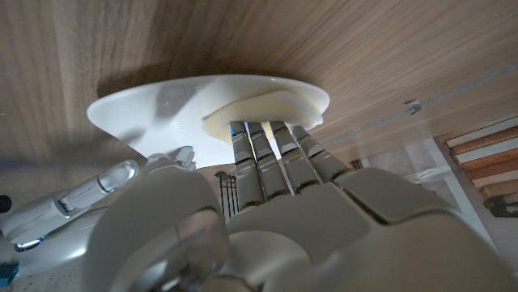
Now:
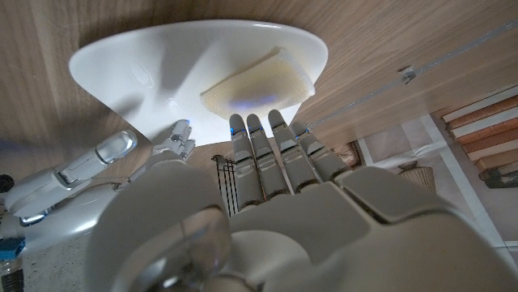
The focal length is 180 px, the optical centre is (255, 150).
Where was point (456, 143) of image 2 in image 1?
[460, 169]
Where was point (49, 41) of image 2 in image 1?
[71, 81]
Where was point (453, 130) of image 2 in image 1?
[457, 156]
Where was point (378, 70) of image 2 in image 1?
[384, 103]
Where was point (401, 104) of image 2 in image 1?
[406, 129]
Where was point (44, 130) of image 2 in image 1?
[55, 152]
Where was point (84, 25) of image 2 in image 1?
[106, 69]
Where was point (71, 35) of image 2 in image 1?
[92, 76]
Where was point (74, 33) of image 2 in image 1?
[95, 74]
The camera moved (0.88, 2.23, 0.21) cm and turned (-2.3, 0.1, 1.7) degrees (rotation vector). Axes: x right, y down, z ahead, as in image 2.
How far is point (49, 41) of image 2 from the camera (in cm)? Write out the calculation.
Same point in image 1: (71, 81)
Lens distortion: small, but non-square pixels can throw off triangulation
Depth by eye ≈ 12.5 cm
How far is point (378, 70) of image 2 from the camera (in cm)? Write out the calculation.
Same point in image 1: (384, 103)
Lens distortion: small, but non-square pixels can throw off triangulation
Depth by eye ≈ 22.8 cm
